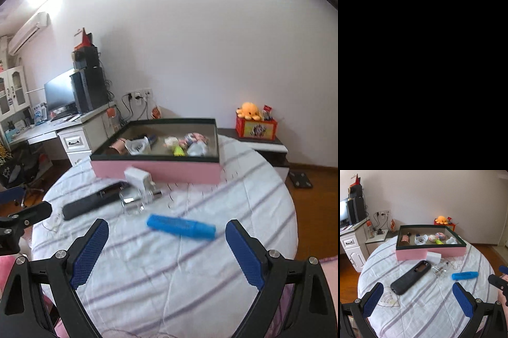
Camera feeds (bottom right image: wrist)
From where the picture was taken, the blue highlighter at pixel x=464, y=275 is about 0.232 meters away.
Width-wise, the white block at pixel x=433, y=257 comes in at 0.048 meters.
